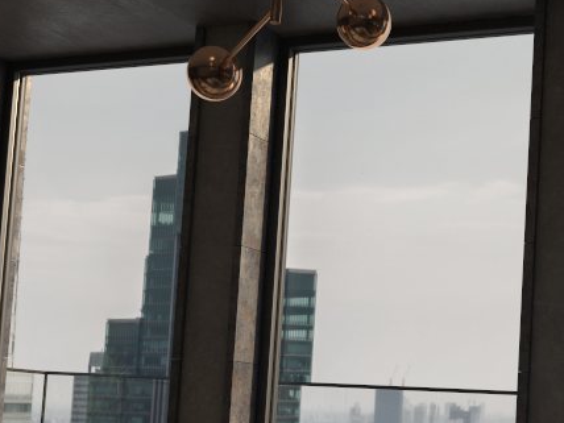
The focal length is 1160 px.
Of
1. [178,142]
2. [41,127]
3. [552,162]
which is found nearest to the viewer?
[552,162]

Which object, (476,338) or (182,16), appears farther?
(182,16)

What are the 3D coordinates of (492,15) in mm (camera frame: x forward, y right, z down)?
(5910, 1062, -988)

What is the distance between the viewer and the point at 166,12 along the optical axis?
632 centimetres

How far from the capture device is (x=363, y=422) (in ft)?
19.4

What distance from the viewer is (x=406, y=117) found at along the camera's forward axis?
20.1 feet

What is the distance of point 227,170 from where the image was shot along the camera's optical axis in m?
6.27

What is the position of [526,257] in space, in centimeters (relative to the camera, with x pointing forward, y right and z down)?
(534, 114, 21)

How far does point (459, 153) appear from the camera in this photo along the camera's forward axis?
5.93 meters

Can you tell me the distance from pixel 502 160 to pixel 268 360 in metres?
1.63

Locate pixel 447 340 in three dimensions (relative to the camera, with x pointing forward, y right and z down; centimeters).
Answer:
(577, 83, 65)

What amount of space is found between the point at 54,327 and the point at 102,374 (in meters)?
0.45

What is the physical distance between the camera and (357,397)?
595 centimetres

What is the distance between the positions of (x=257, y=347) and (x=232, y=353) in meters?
0.24

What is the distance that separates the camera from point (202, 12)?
627 centimetres

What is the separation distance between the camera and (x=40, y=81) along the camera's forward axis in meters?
7.37

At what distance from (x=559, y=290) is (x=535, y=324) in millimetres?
193

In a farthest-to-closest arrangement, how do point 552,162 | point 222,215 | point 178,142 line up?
point 178,142
point 222,215
point 552,162

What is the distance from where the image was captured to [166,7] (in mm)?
6241

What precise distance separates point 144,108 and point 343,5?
10.0 ft

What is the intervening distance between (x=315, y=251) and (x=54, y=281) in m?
1.73

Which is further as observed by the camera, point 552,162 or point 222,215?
point 222,215

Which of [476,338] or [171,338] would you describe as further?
[171,338]
